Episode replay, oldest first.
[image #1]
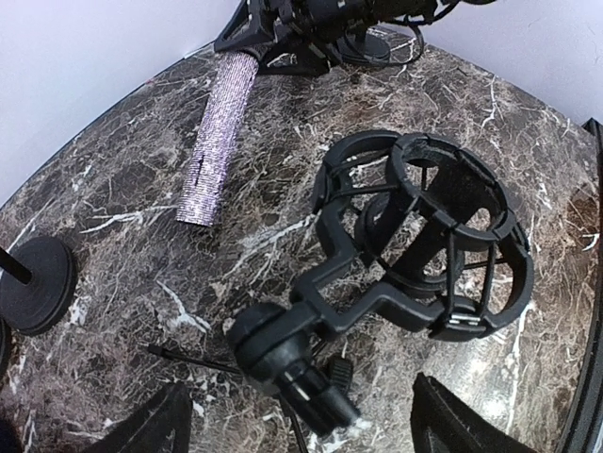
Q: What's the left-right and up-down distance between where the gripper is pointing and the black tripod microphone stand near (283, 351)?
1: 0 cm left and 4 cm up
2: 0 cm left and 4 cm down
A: 1: 0 cm left and 4 cm up
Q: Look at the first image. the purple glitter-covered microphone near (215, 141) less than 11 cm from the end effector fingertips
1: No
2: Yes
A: 1: No
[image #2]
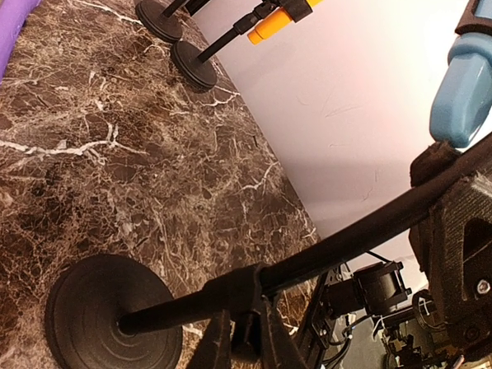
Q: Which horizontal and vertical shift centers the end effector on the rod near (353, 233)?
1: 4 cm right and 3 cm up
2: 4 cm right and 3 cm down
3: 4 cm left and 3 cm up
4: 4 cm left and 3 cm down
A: 1: 4 cm right and 3 cm up
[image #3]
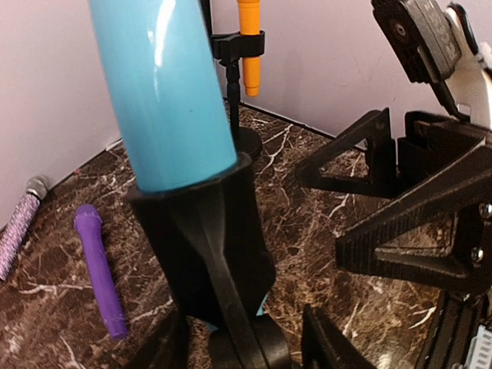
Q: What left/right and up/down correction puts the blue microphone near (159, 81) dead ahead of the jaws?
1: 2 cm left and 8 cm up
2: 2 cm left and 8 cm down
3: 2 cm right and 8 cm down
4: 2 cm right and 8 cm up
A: 1: 2 cm left and 8 cm up
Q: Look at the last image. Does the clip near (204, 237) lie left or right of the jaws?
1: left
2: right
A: 1: left
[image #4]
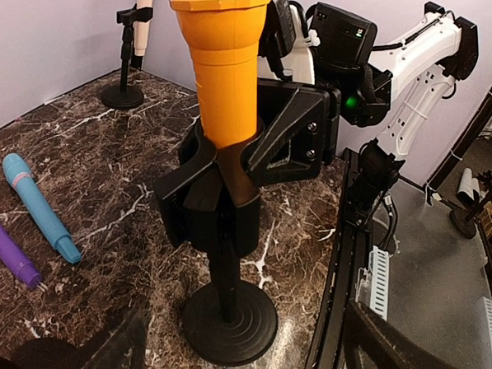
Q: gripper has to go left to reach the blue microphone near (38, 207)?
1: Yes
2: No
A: 1: Yes
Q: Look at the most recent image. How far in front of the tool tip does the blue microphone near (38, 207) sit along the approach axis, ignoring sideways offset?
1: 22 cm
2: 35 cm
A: 1: 22 cm
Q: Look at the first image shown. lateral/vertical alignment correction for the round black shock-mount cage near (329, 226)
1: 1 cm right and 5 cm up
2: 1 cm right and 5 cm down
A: 1: 1 cm right and 5 cm up
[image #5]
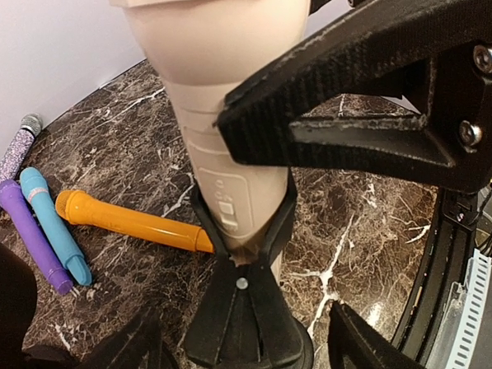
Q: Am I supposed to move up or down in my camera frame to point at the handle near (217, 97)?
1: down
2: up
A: 2: up
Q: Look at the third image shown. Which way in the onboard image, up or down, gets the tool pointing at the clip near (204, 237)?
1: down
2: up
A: 2: up
